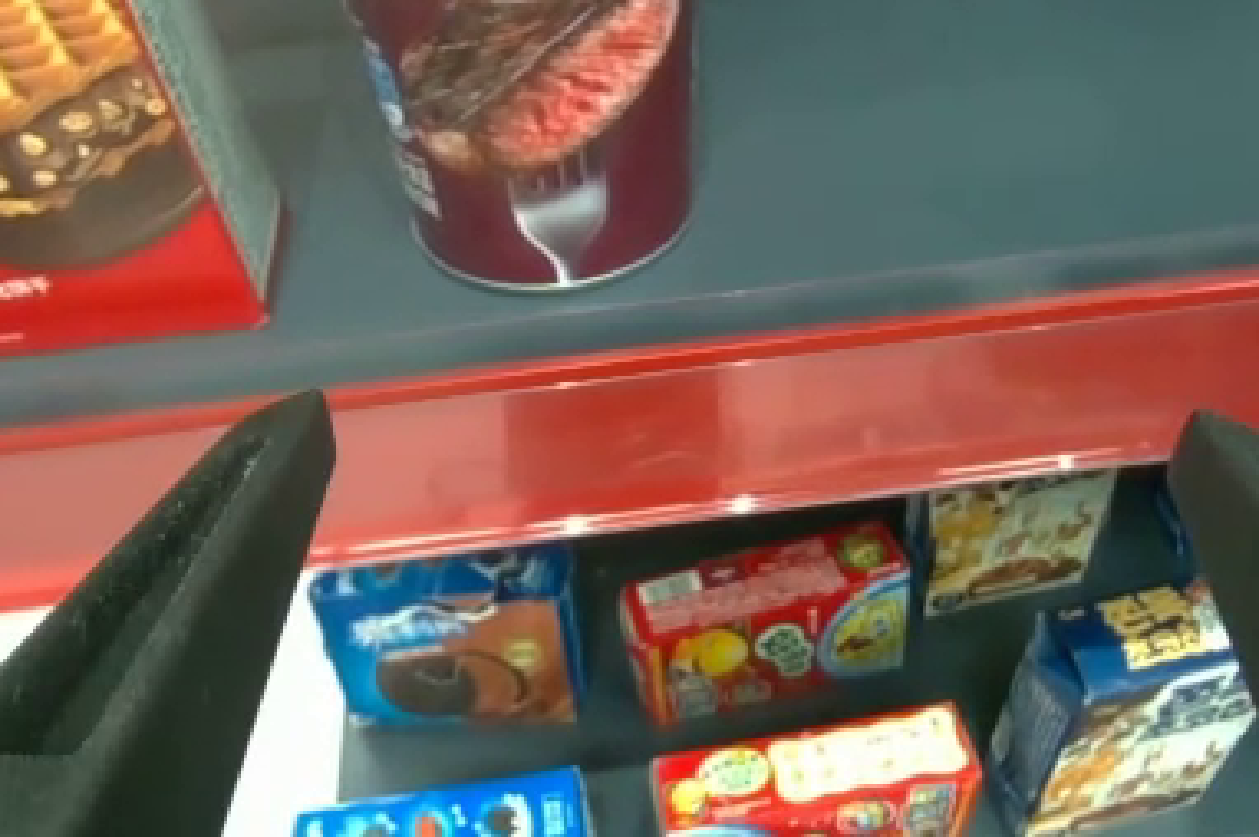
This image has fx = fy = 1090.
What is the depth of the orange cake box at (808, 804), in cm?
45.0
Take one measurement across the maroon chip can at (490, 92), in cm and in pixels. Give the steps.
Actual span: about 5.6 cm
Endpoints: (377, 92), (690, 92)
Span in pixels = 690 - 377 = 313 px
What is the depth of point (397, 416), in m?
0.204
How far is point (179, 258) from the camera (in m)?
0.196
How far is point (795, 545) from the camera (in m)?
0.514
